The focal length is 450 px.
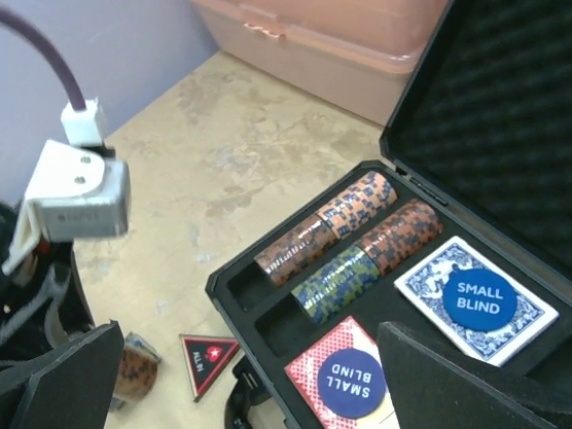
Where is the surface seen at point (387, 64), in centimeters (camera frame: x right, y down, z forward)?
(9.5, -14.2, 43.0)

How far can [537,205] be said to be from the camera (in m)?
0.35

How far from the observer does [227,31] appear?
2.128 ft

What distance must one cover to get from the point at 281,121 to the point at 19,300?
1.389 feet

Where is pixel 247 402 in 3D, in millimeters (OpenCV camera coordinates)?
(-32, 152, 358)

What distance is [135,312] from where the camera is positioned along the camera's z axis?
0.48 m

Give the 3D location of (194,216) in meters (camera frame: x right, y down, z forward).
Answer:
(-0.112, 0.003, 0.542)

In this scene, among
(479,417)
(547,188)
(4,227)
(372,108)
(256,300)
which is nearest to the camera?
(479,417)

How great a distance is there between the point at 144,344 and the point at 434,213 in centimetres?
28.9

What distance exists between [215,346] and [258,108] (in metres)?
0.34

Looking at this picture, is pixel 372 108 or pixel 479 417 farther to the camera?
pixel 372 108

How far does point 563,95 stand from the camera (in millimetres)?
339

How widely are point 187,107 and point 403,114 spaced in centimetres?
37.2

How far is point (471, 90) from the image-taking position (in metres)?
0.39

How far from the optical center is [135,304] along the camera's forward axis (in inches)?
19.29

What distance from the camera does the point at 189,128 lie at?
25.50 inches

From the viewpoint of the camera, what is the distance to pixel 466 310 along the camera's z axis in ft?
1.06

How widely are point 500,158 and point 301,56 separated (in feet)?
0.87

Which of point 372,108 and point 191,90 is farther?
point 191,90

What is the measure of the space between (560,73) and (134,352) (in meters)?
0.38

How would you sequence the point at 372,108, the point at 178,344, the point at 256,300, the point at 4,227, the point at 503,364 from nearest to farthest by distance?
the point at 4,227
the point at 503,364
the point at 256,300
the point at 178,344
the point at 372,108

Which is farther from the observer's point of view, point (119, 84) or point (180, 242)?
point (119, 84)

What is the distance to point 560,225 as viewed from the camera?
341 millimetres
